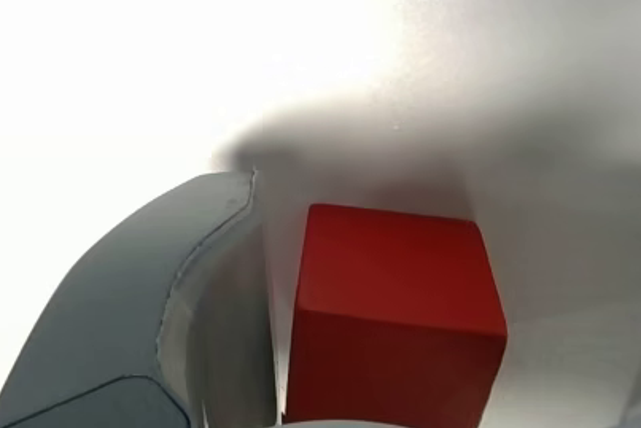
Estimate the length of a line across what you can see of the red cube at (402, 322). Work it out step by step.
Actual size ≈ 3.8 cm
Opposite edges: (294, 311), (506, 334)
Size in pixels = √((506 − 294)² + (334 − 311)²) = 213 px
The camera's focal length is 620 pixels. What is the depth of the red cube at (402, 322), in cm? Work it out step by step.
Distance = focal length × actual size / size in pixels = 620 × 3.8 / 213 = 11.1 cm
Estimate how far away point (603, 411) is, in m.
0.173
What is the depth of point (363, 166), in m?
0.142
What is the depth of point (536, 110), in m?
0.129
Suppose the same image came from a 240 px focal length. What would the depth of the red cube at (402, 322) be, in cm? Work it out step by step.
Distance = focal length × actual size / size in pixels = 240 × 3.8 / 213 = 4.3 cm
